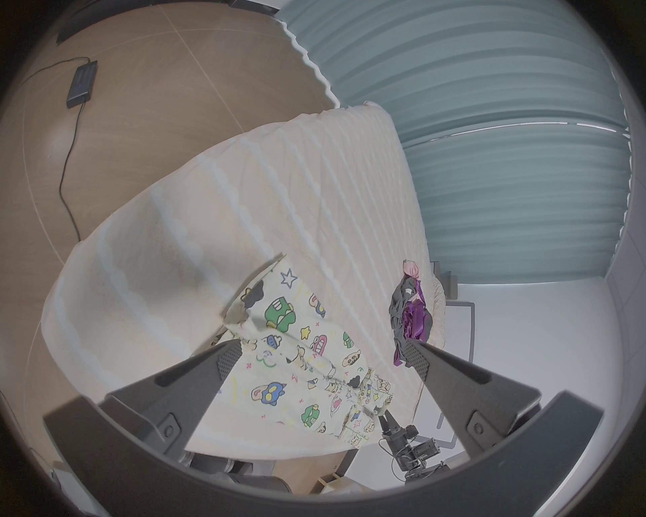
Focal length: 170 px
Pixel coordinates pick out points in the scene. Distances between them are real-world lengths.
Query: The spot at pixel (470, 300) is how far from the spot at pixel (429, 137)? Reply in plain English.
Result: About 178.7 cm apart.
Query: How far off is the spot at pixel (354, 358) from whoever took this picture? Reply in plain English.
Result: Around 36.9 cm.
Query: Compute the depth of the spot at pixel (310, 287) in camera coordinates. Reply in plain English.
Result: It's 28.2 cm away.
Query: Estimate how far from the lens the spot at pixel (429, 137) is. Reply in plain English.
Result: I'd estimate 102.2 cm.
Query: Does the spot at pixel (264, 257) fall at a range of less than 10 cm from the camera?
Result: nope
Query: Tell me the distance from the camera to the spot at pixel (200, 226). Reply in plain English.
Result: 16.3 cm or so.
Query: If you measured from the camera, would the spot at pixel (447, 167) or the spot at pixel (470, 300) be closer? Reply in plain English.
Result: The nearer one is the spot at pixel (447, 167).
